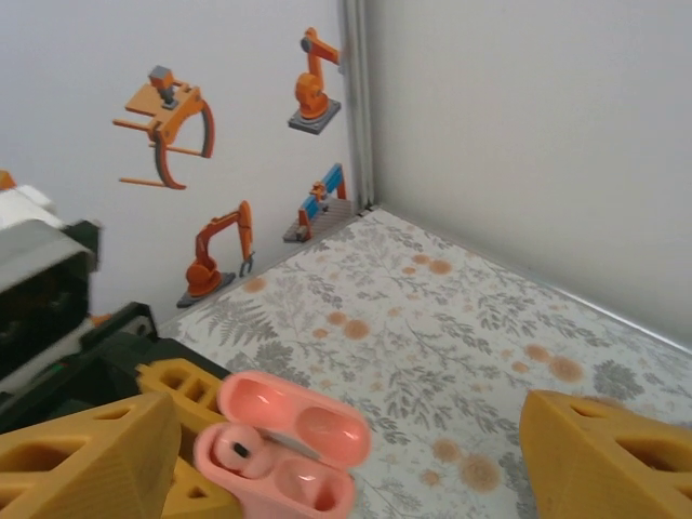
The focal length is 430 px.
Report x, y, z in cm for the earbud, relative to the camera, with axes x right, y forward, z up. (-3.7, 15.0, -6.8)
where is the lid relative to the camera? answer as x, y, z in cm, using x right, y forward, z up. (-2.0, 15.7, -5.7)
